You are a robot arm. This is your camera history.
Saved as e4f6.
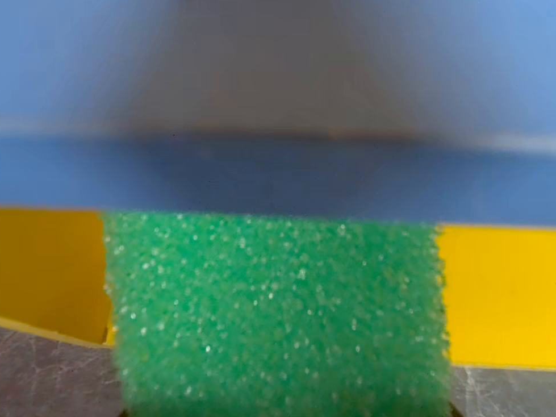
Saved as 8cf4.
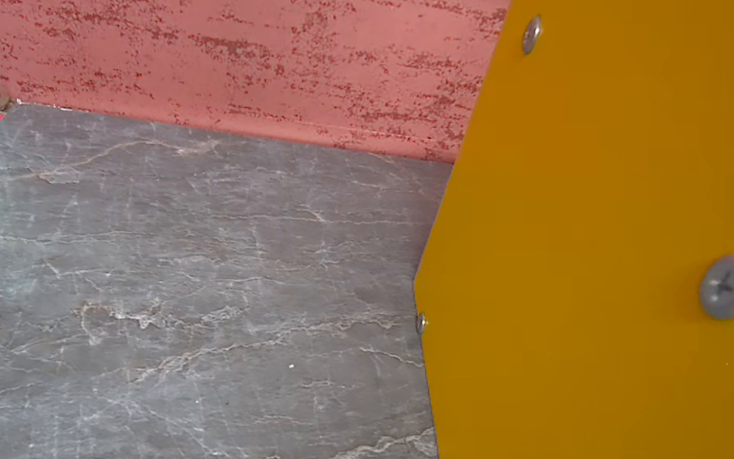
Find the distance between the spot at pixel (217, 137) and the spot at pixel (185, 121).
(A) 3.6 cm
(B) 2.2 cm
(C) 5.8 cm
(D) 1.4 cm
(C)
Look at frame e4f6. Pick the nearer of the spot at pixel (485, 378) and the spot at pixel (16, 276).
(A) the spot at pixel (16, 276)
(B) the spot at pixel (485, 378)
(A)
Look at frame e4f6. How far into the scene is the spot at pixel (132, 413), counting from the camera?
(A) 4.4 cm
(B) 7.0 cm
(B)
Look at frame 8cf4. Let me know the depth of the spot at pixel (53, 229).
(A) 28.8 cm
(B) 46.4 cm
(A)
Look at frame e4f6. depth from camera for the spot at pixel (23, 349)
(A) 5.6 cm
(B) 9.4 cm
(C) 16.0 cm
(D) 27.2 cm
(C)
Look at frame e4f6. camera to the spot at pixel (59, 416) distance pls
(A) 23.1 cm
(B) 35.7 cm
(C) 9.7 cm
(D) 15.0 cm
(D)
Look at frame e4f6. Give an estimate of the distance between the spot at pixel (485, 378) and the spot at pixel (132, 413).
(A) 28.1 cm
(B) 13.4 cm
(B)
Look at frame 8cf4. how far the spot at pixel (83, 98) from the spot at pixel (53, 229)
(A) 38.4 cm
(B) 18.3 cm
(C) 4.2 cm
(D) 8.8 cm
(B)
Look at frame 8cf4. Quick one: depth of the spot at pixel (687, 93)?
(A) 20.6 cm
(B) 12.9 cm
(B)
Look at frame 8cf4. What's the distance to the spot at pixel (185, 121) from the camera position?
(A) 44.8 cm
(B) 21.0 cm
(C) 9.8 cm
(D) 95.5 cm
(A)
